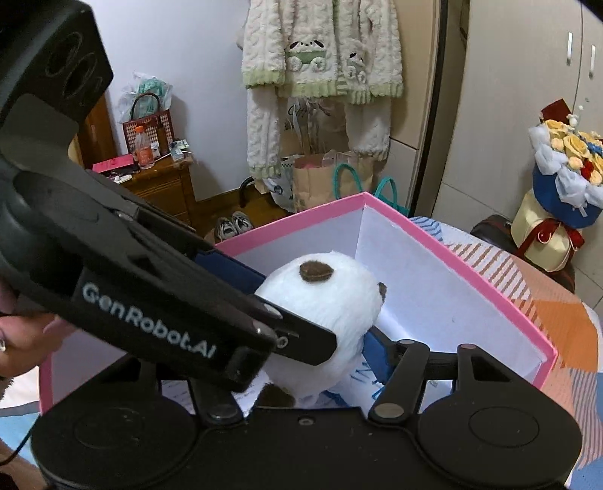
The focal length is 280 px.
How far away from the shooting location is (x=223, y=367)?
6.5 cm

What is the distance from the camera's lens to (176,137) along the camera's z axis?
1.19 meters

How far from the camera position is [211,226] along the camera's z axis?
1420 mm

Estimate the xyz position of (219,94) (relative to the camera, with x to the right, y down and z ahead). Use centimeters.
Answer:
(-42.8, -85.7, 116.7)

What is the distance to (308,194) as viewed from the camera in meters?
1.06

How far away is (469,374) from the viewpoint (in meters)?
0.07

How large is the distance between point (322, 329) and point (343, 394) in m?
0.12

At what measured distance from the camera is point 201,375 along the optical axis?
0.202 ft

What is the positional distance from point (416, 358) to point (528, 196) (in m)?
0.71

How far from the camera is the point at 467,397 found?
55 mm

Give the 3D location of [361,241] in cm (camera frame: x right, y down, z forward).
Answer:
(5.5, -2.4, 27.2)

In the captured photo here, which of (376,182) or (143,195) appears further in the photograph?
(376,182)

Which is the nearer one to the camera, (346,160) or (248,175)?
(346,160)

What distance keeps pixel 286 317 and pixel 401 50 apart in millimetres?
1098

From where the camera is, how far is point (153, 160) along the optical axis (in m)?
0.94

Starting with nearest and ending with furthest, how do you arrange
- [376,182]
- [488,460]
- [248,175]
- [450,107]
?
[488,460]
[450,107]
[376,182]
[248,175]

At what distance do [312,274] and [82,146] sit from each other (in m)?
1.39

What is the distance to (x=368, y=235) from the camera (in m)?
0.26

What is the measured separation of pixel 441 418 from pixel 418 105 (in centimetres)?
112.2

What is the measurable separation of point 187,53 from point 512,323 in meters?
1.47

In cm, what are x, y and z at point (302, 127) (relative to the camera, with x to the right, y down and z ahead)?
(-1.1, -72.6, 134.5)

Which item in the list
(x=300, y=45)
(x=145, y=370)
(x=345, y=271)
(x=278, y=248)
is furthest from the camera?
(x=300, y=45)

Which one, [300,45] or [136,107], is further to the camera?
[136,107]
